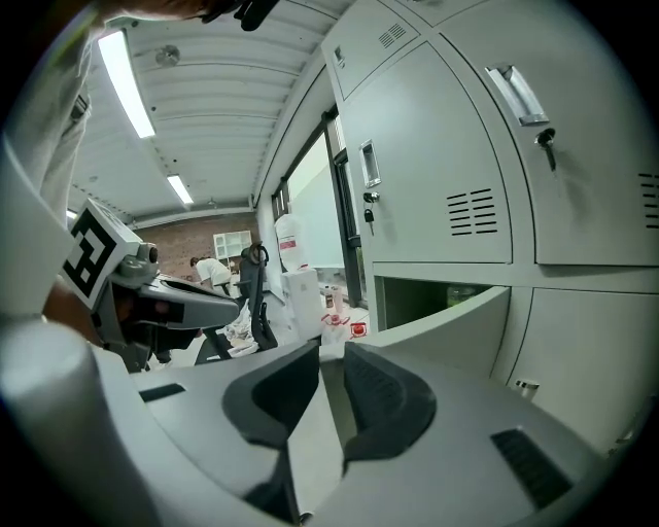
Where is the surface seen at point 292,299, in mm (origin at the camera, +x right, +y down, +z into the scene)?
(-335, 303, 1314)

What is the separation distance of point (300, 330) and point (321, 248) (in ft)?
3.774

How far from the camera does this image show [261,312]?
104.1cm

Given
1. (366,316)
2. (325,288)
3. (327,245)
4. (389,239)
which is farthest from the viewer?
(327,245)

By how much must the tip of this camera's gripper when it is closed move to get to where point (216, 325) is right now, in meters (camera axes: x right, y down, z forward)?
(-0.117, 0.014, 0.034)

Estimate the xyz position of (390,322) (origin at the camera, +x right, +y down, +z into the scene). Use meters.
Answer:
(0.159, 0.158, 0.391)

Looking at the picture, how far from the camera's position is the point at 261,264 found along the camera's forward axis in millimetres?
923

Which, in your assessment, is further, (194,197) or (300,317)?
(194,197)

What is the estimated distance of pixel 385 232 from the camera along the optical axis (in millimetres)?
309

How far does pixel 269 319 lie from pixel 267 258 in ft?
6.092

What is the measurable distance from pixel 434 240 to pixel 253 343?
1.107 metres

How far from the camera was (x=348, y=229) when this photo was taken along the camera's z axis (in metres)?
1.500

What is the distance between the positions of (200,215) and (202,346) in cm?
418.3

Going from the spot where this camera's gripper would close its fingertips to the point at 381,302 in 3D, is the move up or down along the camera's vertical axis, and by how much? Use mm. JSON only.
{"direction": "down", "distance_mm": 41}

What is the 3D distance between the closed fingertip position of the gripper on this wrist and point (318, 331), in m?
1.485

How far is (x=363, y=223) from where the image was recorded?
0.355 m

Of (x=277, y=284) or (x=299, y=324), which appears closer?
(x=299, y=324)

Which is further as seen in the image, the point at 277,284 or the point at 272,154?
the point at 277,284

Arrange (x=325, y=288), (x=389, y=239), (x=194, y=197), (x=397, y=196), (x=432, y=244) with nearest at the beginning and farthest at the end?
(x=432, y=244)
(x=397, y=196)
(x=389, y=239)
(x=325, y=288)
(x=194, y=197)

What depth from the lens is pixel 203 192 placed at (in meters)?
3.016

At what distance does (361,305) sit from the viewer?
1532 mm

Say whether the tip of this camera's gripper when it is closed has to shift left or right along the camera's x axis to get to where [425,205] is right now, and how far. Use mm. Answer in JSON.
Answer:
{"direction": "right", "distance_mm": 164}

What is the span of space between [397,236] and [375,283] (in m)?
0.128

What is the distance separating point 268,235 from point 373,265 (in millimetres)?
3787

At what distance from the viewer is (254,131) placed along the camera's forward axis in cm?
176.0

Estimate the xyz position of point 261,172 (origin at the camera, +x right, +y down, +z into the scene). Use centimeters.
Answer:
(-146.7, -191.5, 280.8)

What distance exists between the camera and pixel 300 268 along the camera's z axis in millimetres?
1399
